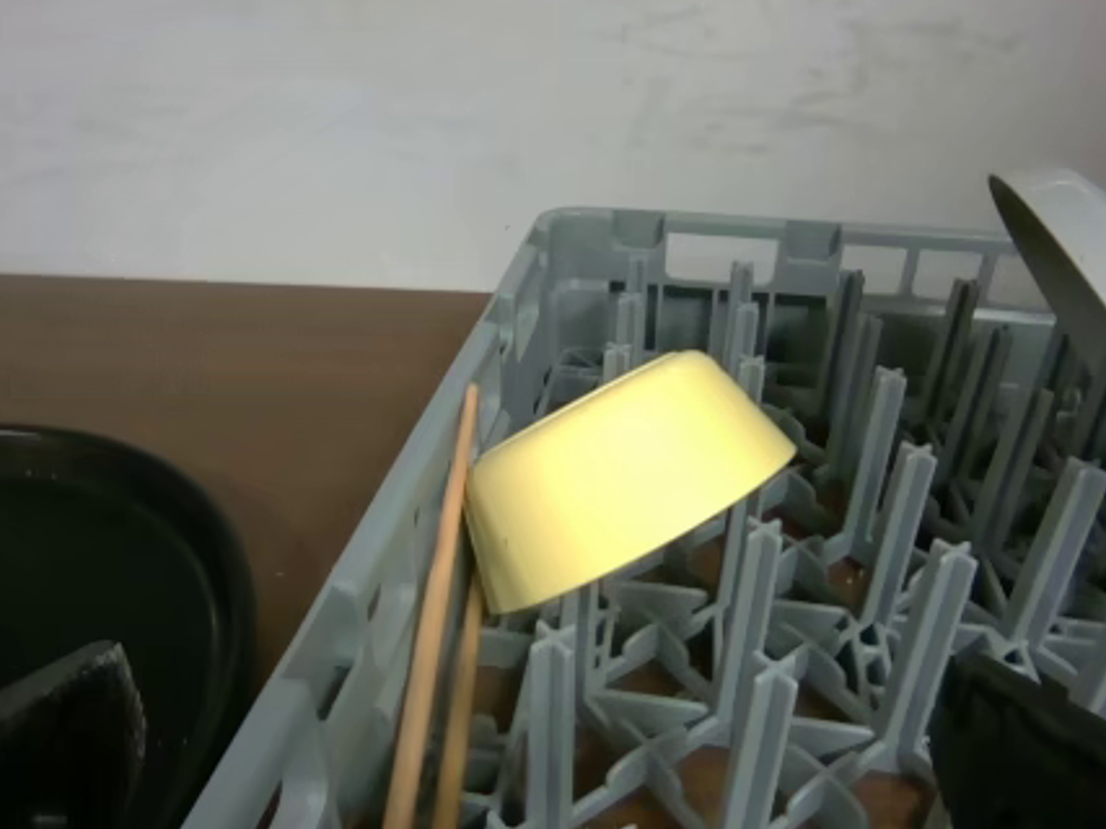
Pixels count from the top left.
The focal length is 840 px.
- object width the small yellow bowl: 5.0 centimetres
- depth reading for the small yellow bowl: 24.9 centimetres
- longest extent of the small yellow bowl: 10.1 centimetres
